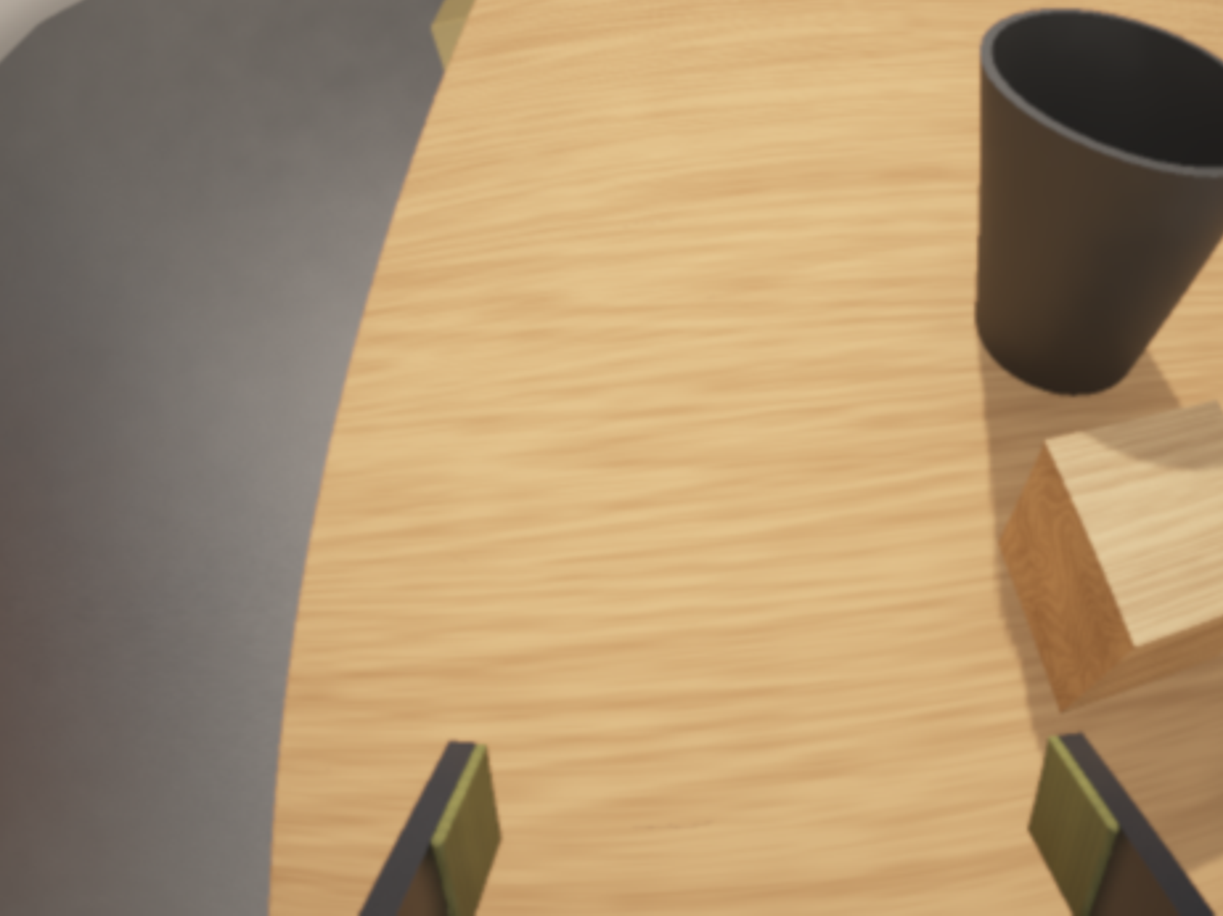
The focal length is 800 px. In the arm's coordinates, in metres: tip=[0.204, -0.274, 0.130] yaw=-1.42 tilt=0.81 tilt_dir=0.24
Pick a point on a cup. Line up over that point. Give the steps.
Cup: at (1091, 207)
Where the gripper would land if lowered straight down: (776, 832)
Offset right in the picture ≈ 0.078 m
Offset up in the picture ≈ 0.116 m
Picture right, in the arm's axes = (cos(yaw), sin(yaw)) = (cos(-1.42), sin(-1.42)) = (0.150, -0.989)
Picture up, in the arm's axes = (-sin(yaw), cos(yaw)) = (0.989, 0.150)
Move = offset right × picture right + offset up × picture up = 0.078 × (0.150, -0.989) + 0.116 × (0.989, 0.150) = (0.126, -0.060) m
Target = tip + move = (0.204, -0.274) + (0.126, -0.060) = (0.330, -0.334) m
Length of the move = √(0.126² + (-0.060)²) = 0.140 m
Lined up before the move (within 0.02 m)? 0.140 ≥ 0.02, so no
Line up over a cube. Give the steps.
Cube: at (1144, 551)
Where the gripper would land if lowered straight down: (776, 832)
Offset right in the picture ≈ 0.078 m
Offset up in the picture ≈ 0.043 m
Picture right, in the arm's axes = (cos(yaw), sin(yaw)) = (cos(-1.42), sin(-1.42)) = (0.150, -0.989)
Picture up, in the arm's axes = (-sin(yaw), cos(yaw)) = (0.989, 0.150)
Move = offset right × picture right + offset up × picture up = 0.078 × (0.150, -0.989) + 0.043 × (0.989, 0.150) = (0.054, -0.071) m
Target = tip + move = (0.204, -0.274) + (0.054, -0.071) = (0.258, -0.345) m
Length of the move = √(0.054² + (-0.071)²) = 0.089 m
Lined up before the move (within 0.02 m)? 0.089 ≥ 0.02, so no
